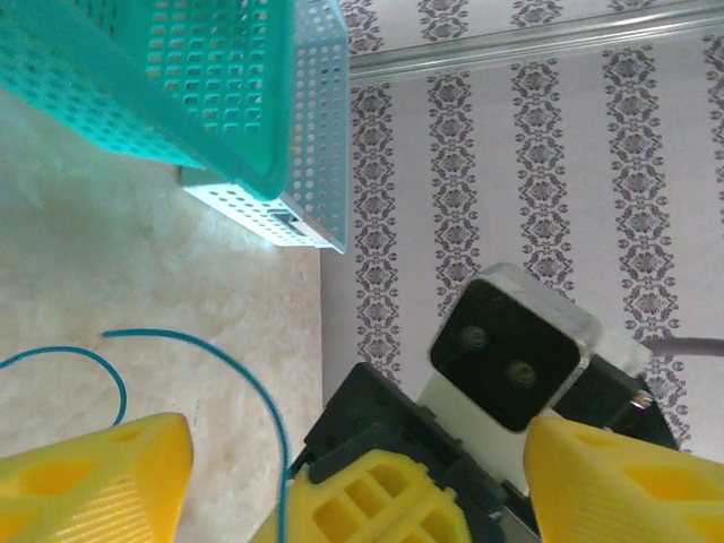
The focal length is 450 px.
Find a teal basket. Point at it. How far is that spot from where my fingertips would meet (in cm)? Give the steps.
Where the fingertips would meet: pixel (358, 437), depth: about 9.4 cm
Teal basket: pixel (177, 82), depth: about 28.9 cm
Forward = object depth - fingertip depth = 28.9 - 9.4 = 19.5 cm
Right of the fingertips: about -11.7 cm
Down from the fingertips: about -16.1 cm
Distance = sqrt(forward^2 + right^2 + down^2) = sqrt(19.5^2 + (-11.7)^2 + (-16.1)^2) = 27.9 cm
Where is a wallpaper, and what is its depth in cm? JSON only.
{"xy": [571, 169], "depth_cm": 68.0}
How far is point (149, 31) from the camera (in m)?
0.297
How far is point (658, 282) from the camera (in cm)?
63.6
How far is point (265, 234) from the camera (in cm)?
46.9
